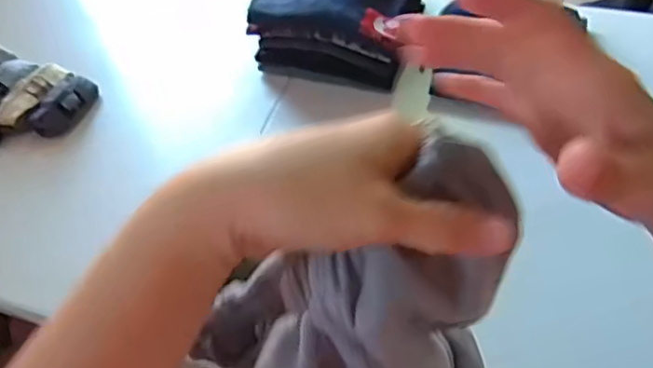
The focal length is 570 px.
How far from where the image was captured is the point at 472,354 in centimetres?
46.1

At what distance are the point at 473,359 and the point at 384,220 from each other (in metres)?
0.314

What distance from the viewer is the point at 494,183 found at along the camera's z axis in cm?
22.8

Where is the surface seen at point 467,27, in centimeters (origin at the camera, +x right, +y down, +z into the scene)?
(5.9, -6.5, 23.5)

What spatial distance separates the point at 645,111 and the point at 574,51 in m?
0.034

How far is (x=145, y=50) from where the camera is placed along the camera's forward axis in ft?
7.060

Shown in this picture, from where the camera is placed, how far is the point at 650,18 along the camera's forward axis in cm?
87.0

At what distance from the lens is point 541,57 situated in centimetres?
22.5

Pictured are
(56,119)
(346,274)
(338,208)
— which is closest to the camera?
(338,208)

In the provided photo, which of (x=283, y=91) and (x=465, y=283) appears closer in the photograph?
(x=465, y=283)

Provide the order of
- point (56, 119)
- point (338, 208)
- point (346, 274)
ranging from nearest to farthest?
point (338, 208) < point (346, 274) < point (56, 119)

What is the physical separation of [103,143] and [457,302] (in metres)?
1.924

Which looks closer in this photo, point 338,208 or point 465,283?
point 338,208

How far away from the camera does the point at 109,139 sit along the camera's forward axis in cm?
197.0

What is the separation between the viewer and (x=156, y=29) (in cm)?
211.4

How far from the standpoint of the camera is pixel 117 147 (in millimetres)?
2010

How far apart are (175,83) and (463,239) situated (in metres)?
2.089

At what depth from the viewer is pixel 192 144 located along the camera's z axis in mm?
2189

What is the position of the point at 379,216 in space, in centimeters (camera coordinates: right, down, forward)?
(1.8, 1.1, 19.3)

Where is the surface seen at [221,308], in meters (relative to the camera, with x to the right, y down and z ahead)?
(-0.057, 0.068, 0.313)

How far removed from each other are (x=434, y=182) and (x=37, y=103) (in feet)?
2.765
